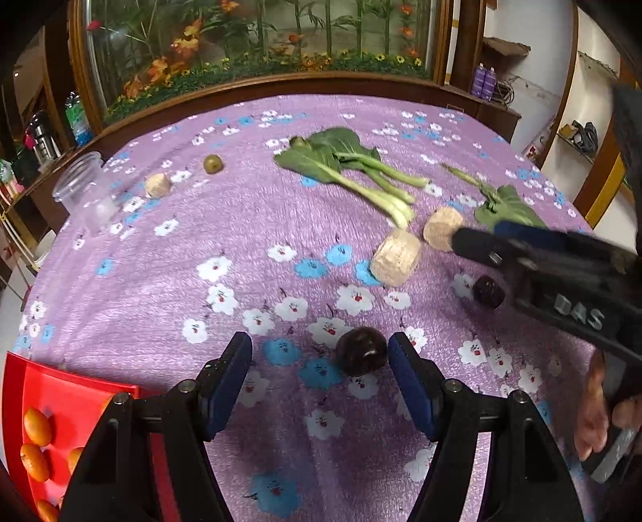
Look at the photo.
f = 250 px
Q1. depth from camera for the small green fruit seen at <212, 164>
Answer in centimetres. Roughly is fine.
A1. Estimated at 25 cm.

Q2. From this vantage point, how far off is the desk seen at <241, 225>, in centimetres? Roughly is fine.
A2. Estimated at 20 cm.

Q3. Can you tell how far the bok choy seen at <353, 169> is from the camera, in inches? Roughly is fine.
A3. 10 in, roughly.

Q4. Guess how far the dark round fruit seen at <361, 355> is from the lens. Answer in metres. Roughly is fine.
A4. 0.12 m.

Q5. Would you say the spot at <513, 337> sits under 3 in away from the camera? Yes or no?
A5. No.

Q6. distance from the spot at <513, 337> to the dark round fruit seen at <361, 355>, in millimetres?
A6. My estimate is 125 mm.

